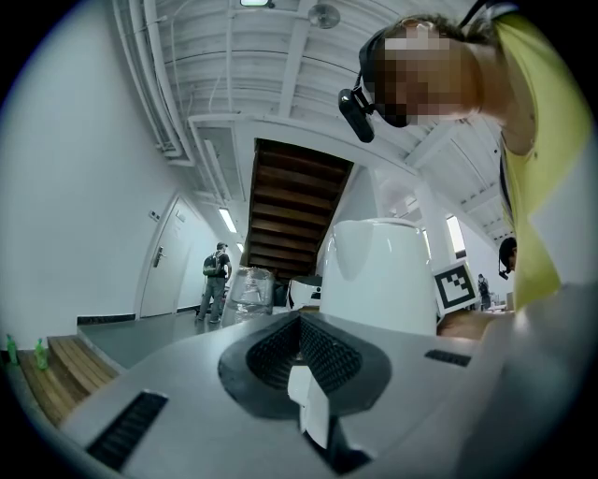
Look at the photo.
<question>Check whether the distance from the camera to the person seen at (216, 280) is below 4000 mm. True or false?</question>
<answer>True.</answer>
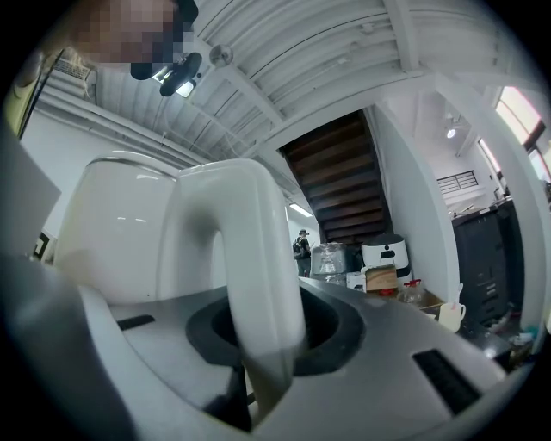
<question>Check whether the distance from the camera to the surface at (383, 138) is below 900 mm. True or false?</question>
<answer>False.</answer>
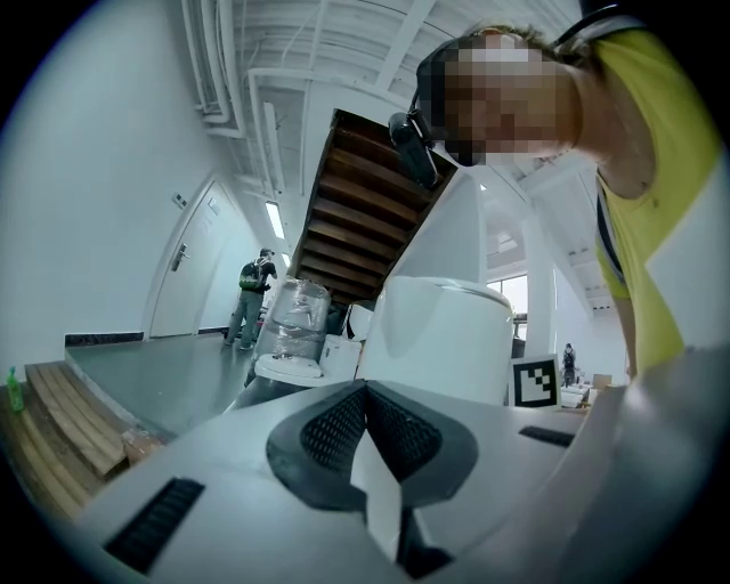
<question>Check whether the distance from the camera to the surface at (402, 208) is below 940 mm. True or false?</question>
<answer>False.</answer>
